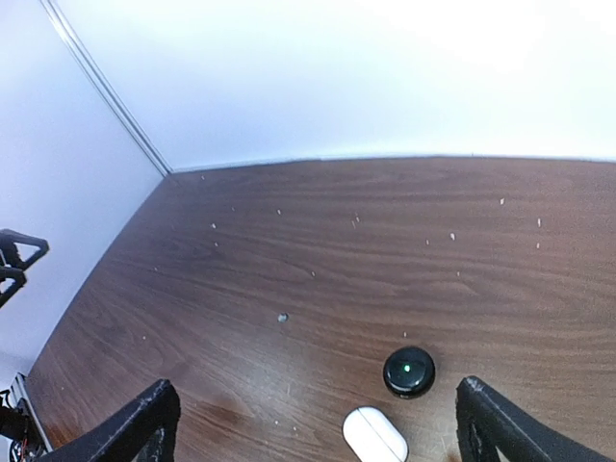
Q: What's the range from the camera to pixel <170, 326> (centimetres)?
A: That's 45.1 cm.
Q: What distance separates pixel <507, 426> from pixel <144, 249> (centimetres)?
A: It comes to 70.5 cm.
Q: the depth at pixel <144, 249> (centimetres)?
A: Depth: 63.6 cm.
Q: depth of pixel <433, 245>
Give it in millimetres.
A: Roughly 375 mm.
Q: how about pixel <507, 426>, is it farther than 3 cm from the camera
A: Yep
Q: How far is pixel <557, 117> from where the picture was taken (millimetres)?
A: The camera is 360 mm from pixel <557, 117>.
